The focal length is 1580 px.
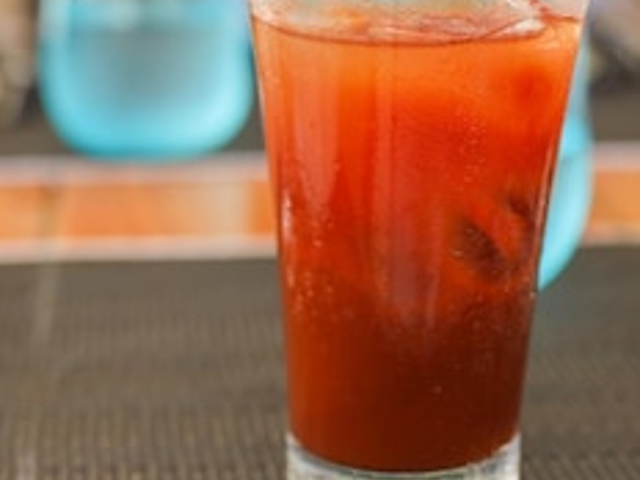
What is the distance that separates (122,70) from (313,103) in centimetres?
49

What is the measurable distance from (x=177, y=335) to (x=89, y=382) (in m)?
0.07

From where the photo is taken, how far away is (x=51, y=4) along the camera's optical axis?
40.1 inches

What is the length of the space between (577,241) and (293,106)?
0.35 metres

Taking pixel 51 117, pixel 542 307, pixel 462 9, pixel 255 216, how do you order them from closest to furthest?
1. pixel 462 9
2. pixel 542 307
3. pixel 255 216
4. pixel 51 117

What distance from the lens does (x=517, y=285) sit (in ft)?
1.81

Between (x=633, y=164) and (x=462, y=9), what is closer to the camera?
(x=462, y=9)

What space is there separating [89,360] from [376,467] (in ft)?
0.64

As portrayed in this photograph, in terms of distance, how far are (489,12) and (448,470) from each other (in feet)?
0.50

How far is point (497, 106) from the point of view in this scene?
1.72 ft

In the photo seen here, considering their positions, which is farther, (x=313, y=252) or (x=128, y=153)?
(x=128, y=153)

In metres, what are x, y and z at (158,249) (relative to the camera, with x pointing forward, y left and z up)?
(0.85, 0.09, -0.01)

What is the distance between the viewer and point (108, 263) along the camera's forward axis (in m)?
0.83

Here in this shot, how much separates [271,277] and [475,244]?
29 centimetres

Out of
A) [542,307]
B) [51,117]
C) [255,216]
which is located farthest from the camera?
[51,117]

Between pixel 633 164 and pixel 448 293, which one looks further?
pixel 633 164

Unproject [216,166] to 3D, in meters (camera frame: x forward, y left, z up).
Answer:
(1.01, 0.07, 0.05)

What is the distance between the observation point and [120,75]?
3.28ft

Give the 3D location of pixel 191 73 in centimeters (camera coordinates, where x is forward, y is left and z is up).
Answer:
(102, 8, 11)

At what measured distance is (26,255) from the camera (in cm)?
84

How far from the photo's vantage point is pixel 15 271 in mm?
812

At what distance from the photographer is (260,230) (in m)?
0.89

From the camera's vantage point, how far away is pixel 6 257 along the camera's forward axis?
0.83m
